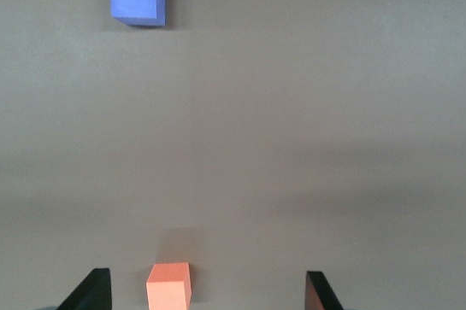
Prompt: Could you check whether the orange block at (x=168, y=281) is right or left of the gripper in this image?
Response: left

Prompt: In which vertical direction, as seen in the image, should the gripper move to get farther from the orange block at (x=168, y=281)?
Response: up

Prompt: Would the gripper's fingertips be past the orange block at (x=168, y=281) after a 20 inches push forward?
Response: yep

